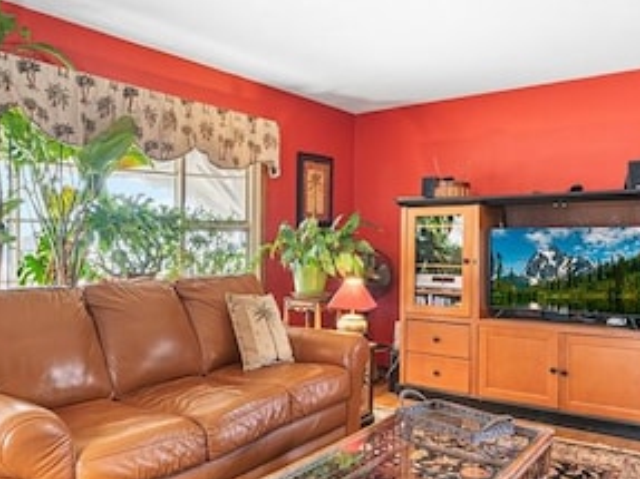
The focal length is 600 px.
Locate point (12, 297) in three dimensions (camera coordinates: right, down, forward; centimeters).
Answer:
(-132, 25, 244)

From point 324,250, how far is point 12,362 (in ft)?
8.29

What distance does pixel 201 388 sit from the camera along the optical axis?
264 centimetres

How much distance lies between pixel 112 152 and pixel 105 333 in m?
1.01

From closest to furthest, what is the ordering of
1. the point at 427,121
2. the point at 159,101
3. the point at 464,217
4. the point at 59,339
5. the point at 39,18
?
the point at 59,339
the point at 39,18
the point at 159,101
the point at 464,217
the point at 427,121

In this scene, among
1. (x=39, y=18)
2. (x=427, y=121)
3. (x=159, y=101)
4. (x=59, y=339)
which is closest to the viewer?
(x=59, y=339)

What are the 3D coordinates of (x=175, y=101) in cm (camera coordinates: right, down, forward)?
(-94, -88, 373)

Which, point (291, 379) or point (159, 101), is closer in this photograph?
point (291, 379)

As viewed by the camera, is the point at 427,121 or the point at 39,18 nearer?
the point at 39,18

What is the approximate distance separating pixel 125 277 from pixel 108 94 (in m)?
1.08

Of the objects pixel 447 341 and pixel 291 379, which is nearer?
pixel 291 379

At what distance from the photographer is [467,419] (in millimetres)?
2542

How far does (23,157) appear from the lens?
3.03 m

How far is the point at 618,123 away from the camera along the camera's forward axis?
4.36 meters

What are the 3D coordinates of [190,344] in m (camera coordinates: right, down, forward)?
(-0.67, 0.53, 2.99)

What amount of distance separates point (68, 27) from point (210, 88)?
111 centimetres

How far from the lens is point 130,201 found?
140 inches

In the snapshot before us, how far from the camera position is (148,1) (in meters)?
2.98

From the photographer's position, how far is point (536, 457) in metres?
2.24

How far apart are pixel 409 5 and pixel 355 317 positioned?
2.07m

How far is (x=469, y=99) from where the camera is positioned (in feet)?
16.3

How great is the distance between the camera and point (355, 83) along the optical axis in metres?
4.55

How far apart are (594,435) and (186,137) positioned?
3.12 m
